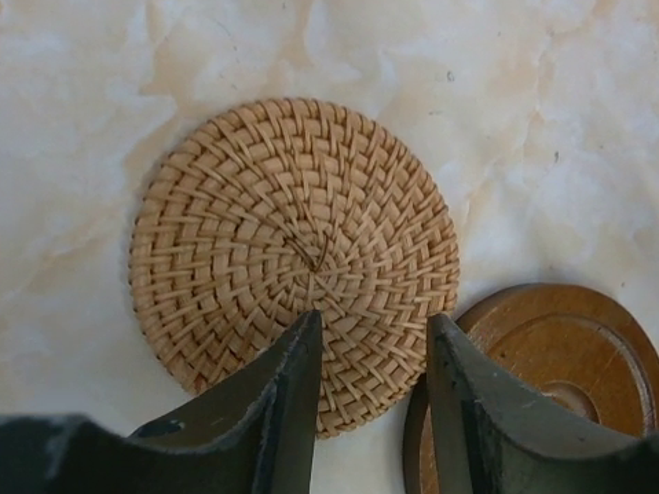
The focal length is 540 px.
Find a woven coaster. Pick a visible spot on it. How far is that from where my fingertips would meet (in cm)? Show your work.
Where the fingertips would meet: pixel (375, 327), depth: about 14.9 cm
Woven coaster: pixel (292, 208), depth: about 15.7 cm
Forward = object depth - fingertip depth = 15.7 - 14.9 = 0.8 cm
Right of the fingertips: about -2.4 cm
Down from the fingertips: about -3.4 cm
Total distance = sqrt(forward^2 + right^2 + down^2) = sqrt(0.8^2 + (-2.4)^2 + (-3.4)^2) = 4.2 cm
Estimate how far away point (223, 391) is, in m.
0.092
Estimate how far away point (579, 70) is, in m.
0.204
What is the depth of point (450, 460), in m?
0.099
